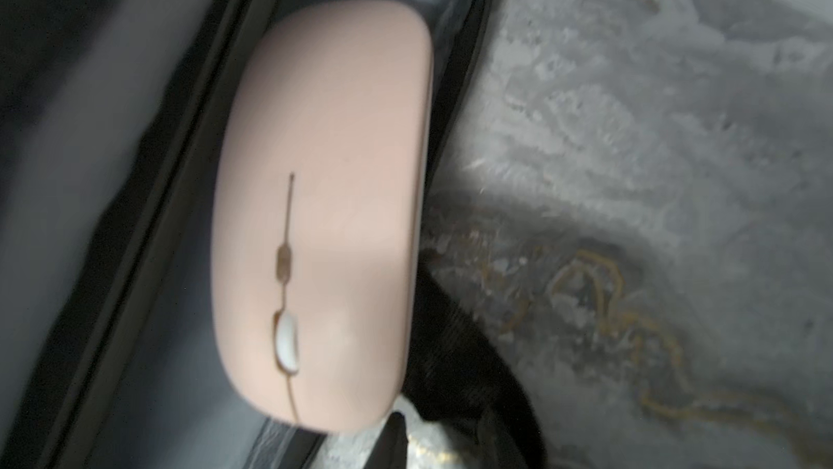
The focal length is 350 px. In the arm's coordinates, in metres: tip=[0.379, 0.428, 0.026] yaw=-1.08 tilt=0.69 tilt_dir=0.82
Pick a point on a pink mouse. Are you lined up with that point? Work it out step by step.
Pink mouse: at (330, 211)
Going straight down, the gripper lands at: (460, 428)
Offset right in the picture: about -0.019 m
Offset up in the picture: about 0.052 m
Picture right, in the arm's axes = (cos(yaw), sin(yaw)) = (cos(-1.08), sin(-1.08)) = (0.471, -0.882)
Picture up, in the arm's axes = (-sin(yaw), cos(yaw)) = (0.882, 0.471)
Move = offset right * picture right + offset up * picture up = -0.019 * (0.471, -0.882) + 0.052 * (0.882, 0.471) = (0.037, 0.041) m
Goal = tip + move = (0.379, 0.428) + (0.037, 0.041) = (0.416, 0.469) m
Length of the move = sqrt(0.037^2 + 0.041^2) = 0.055 m
Lined up (within 0.02 m)? 0.055 >= 0.02, so no
